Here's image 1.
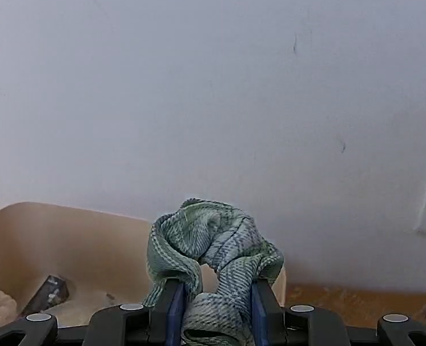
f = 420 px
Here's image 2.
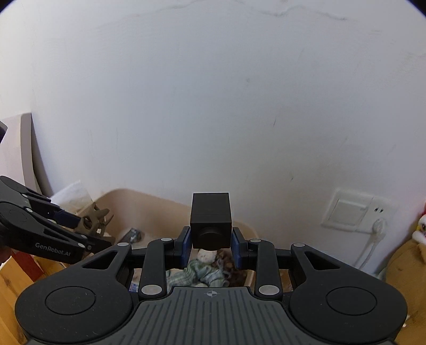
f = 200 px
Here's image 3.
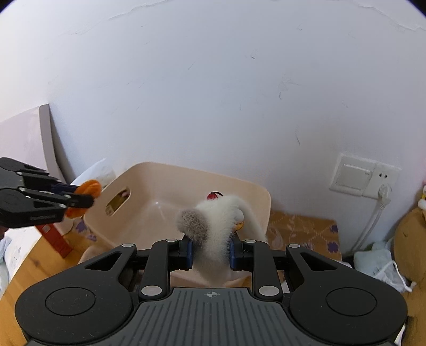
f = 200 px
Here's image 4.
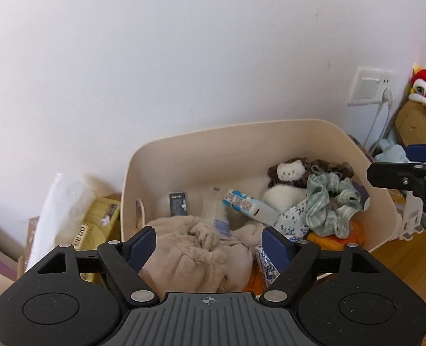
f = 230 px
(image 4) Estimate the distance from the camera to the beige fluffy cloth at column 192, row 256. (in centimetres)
20.7

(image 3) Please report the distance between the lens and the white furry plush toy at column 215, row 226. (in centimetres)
11.7

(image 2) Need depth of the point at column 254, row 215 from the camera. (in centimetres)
38.2

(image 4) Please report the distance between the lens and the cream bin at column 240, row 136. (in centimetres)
29.9

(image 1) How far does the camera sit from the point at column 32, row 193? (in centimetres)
44.1

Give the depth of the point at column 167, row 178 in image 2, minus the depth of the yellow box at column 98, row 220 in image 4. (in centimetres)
11.7

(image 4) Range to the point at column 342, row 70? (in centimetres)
28.2

